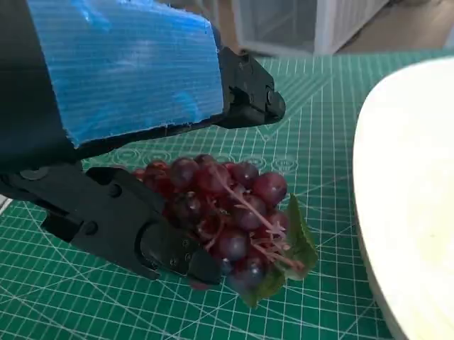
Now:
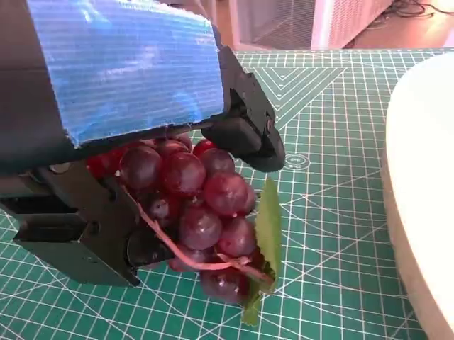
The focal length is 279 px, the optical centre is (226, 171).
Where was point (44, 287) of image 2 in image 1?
[69, 280]
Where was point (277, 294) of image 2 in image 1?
hidden
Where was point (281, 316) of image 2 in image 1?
[268, 300]
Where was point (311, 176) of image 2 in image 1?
[298, 178]
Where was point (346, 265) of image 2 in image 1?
[326, 256]
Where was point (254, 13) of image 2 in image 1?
[256, 10]
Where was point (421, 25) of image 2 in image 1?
[426, 15]
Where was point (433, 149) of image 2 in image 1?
[407, 151]
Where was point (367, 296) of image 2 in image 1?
[343, 282]
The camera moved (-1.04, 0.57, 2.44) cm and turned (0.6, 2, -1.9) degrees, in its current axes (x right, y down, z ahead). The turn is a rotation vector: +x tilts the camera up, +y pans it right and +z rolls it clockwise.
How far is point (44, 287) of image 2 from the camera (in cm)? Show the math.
In image 1: (69, 280)
Lens distortion: small
Without the rotation = (69, 280) rotated by (-0.6, -2, 1.9) degrees = (52, 280)
Shift in x = 52 − 44 = 8 px, too small to triangulate
Depth ≈ 16.0 cm
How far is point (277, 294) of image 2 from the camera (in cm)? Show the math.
In image 1: hidden, so can't triangulate
Depth ≈ 14.2 cm
